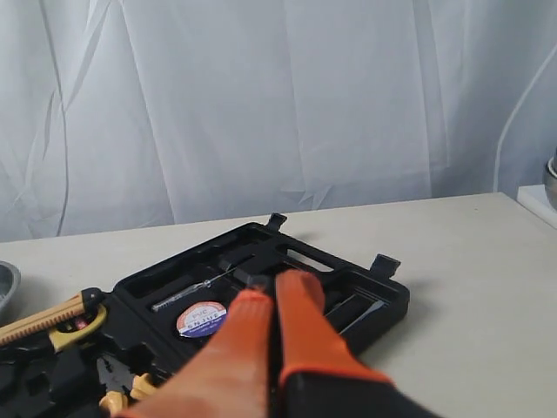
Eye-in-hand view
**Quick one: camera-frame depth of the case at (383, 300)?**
17.9 in from the camera.

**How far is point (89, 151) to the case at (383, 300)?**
22.3 in or so.

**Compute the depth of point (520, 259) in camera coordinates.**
It's roughly 20.7 in from the lens.

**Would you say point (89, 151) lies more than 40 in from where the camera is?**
No

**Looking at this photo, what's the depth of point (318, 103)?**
Depth: 28.6 in.

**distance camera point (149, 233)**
Close to 28.5 in.

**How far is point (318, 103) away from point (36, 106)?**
Looks like 18.6 in.

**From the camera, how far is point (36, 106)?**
About 28.7 in from the camera.

